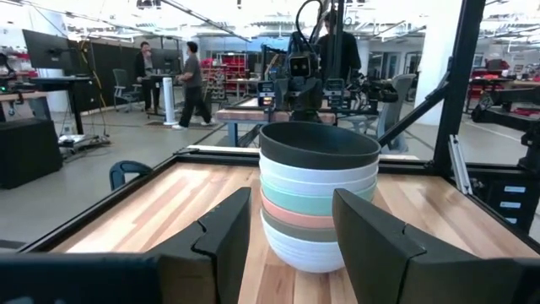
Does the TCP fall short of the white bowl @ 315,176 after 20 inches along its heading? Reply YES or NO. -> NO
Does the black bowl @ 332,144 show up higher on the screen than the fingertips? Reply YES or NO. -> YES
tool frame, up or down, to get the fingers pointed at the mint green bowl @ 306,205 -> down
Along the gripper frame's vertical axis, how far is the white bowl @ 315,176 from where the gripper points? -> down: 2.6 inches
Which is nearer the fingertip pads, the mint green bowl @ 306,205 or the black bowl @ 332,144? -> the mint green bowl
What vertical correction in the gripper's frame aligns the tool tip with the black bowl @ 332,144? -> down: 2.7 inches
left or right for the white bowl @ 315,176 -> right
